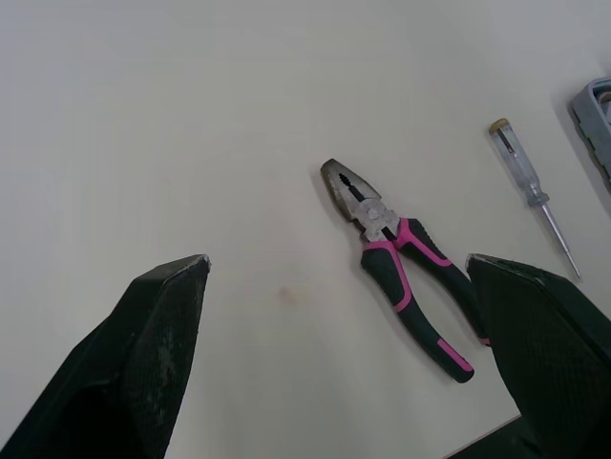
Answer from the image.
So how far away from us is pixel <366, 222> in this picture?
229 mm
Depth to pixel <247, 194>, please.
240 mm
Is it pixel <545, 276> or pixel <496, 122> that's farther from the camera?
Pixel <496, 122>
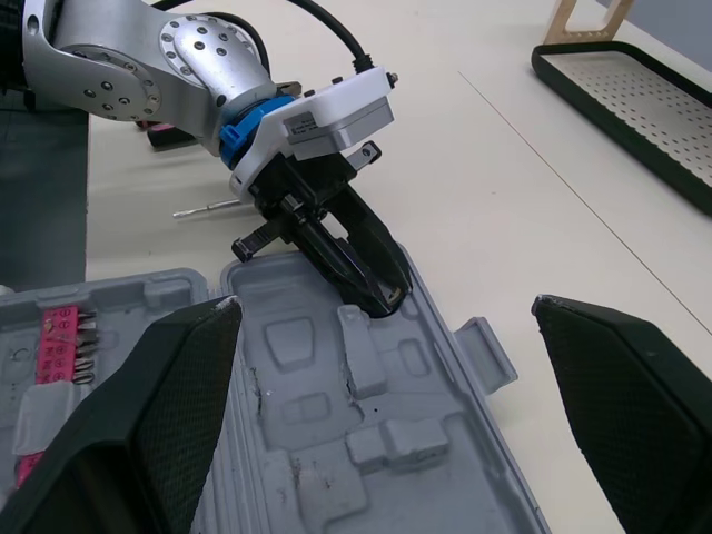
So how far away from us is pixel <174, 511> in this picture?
66 mm
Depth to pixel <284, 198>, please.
240 mm
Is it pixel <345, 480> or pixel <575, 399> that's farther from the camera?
Pixel <345, 480>
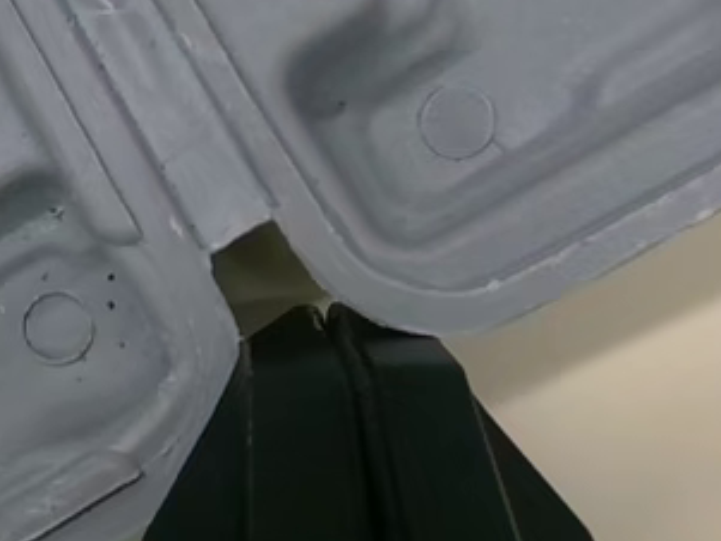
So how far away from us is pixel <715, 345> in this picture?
123 mm
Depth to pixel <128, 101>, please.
93 mm
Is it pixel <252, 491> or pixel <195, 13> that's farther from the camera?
Pixel <195, 13>
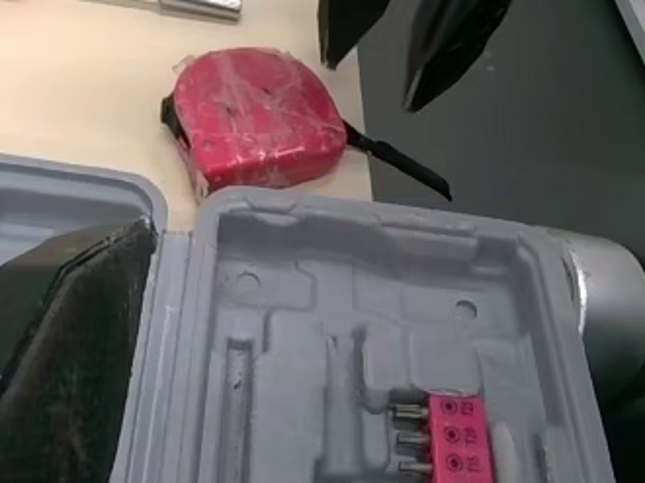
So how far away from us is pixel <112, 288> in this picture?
87 mm
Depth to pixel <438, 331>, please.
229 mm
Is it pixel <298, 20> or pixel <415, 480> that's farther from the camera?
Pixel <298, 20>
